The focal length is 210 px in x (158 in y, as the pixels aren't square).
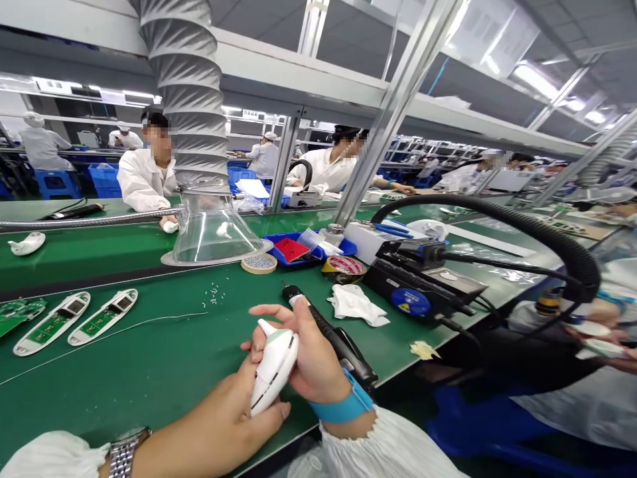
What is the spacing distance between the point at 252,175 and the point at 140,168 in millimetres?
2644

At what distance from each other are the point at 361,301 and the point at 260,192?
0.76m

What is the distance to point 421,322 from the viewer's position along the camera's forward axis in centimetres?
47.3

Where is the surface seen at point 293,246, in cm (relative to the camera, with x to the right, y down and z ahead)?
(-6.1, 2.4, 51.6)

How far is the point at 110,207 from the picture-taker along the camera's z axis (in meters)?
0.65

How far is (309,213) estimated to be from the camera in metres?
1.09

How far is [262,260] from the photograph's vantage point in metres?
0.49

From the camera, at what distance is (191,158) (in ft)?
0.76

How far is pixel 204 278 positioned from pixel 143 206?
0.51m

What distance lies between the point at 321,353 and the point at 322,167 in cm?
145.6

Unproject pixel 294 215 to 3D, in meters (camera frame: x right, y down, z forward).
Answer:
(-0.114, -0.149, 1.019)

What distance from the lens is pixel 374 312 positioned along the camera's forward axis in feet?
1.42

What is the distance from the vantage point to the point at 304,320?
0.22 meters

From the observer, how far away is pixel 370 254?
2.052 ft

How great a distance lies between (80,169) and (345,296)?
5829 mm

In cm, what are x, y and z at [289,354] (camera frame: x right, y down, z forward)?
(-2.8, 14.8, 20.2)

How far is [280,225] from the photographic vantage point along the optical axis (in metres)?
1.07

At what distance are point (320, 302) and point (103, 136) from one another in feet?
14.84
